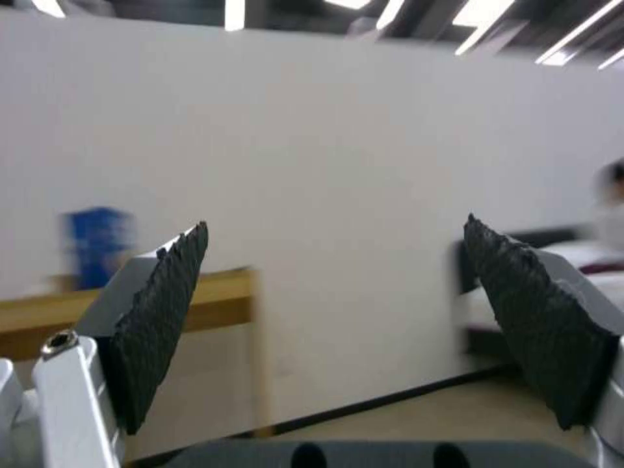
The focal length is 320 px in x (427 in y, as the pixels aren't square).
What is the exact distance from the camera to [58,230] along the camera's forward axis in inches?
73.34

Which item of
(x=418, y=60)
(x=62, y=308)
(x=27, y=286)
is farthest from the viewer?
(x=418, y=60)

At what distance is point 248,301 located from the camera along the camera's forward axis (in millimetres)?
1909

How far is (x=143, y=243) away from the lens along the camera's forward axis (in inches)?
77.71

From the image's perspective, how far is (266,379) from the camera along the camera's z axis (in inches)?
82.95

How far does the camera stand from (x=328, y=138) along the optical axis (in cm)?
248.7

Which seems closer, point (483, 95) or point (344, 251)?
point (344, 251)

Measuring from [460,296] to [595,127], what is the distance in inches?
104.04

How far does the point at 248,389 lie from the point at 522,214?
2.83 meters

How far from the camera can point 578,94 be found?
362.9 centimetres

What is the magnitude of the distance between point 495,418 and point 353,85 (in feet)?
6.70

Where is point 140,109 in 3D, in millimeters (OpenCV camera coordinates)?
(-1124, -593, 2043)

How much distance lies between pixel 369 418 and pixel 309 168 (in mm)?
1397

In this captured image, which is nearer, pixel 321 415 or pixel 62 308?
pixel 62 308

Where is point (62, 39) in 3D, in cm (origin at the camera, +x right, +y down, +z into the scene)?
(-154.3, -88.2, 193.9)

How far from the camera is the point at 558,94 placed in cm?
351.5

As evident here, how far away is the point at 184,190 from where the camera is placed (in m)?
2.09

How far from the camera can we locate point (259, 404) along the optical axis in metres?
2.06

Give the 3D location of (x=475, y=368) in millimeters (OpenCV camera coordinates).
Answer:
(1308, 834, 2552)

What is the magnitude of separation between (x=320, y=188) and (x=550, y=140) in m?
2.70

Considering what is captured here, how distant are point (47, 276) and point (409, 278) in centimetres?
243.6

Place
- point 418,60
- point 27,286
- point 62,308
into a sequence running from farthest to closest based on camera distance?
point 418,60 > point 27,286 > point 62,308
